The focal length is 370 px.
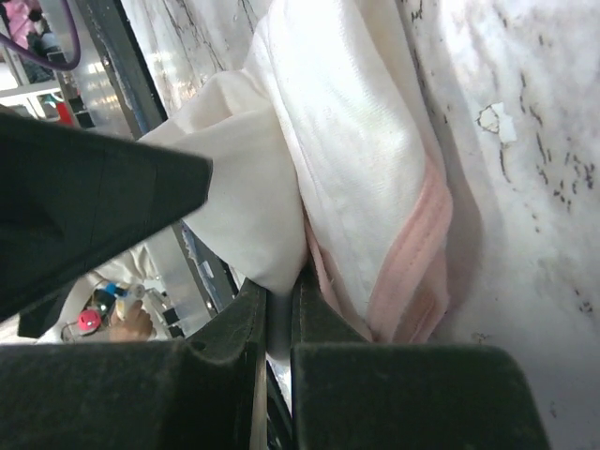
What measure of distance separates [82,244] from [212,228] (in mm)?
37

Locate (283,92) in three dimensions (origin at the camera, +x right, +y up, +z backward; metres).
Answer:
(-0.005, 0.034, -0.092)

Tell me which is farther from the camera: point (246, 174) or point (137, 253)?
point (137, 253)

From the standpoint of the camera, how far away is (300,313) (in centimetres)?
9.4

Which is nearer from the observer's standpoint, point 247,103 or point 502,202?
point 502,202

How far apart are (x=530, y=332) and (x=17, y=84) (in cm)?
222.7

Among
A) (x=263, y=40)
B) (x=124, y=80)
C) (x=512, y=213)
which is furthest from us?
(x=124, y=80)

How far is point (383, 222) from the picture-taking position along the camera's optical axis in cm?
8.1

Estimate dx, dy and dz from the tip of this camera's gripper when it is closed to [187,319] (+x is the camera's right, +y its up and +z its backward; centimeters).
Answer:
(-18.7, -13.6, -46.9)

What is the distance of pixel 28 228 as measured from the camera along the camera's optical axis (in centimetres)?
8.0

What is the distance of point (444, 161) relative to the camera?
0.08 m

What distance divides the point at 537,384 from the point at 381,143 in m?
0.06

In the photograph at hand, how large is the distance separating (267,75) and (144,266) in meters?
1.09

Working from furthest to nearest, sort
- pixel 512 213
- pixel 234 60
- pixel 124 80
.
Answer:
pixel 124 80 > pixel 234 60 > pixel 512 213

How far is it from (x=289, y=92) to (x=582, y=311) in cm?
7.6

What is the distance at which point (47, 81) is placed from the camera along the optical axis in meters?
1.72

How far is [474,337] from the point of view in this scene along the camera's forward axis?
8.8 cm

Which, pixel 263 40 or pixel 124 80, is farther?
pixel 124 80

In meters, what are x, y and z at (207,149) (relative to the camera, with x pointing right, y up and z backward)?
(-0.027, 0.022, -0.105)

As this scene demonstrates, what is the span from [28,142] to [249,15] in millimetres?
75

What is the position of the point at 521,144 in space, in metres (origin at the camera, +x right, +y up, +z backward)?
(0.037, 0.014, -0.062)

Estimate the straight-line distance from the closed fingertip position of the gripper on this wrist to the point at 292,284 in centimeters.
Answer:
3.1

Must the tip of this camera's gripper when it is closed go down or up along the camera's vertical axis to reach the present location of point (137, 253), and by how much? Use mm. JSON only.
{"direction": "down", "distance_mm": 57}

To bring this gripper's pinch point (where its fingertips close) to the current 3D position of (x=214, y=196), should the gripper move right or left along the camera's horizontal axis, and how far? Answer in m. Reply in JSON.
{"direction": "left", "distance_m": 0.020}

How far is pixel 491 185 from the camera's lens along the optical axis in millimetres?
69

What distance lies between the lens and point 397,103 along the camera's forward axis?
7.1cm

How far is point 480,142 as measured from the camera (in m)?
0.07
